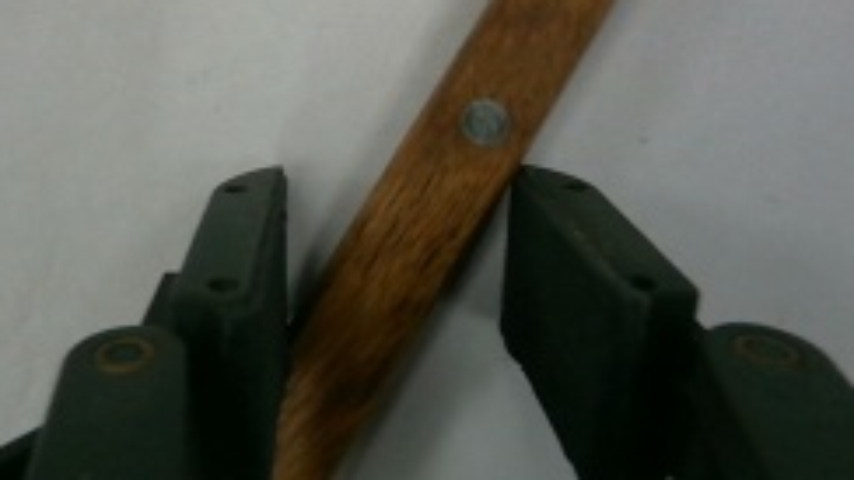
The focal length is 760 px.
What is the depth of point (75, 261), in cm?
11.1
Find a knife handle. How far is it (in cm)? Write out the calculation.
Location: (456, 159)
Edge pixels: (396, 152), (490, 206)
Apparent size = √((490 - 396)² + (206 - 152)²) = 108 px
True size ≈ 1.4 cm
Depth = focal length · true size / apparent size = 760 · 1.4 / 108 = 9.9 cm
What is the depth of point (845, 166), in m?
0.105
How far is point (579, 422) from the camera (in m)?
0.077
